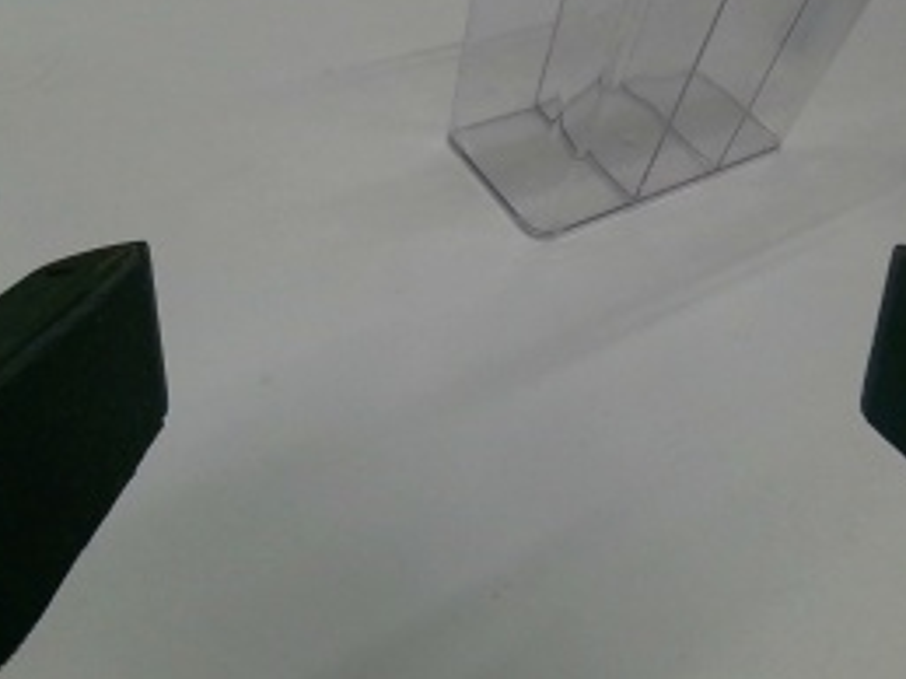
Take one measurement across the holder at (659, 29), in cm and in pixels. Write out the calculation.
Real span ≈ 13.1 cm
Opposite edges: (463, 42), (841, 42)
Span in the image = 841 - 463 = 378 px
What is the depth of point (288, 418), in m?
0.193
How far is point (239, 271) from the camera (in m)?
0.222
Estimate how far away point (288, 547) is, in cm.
17.3
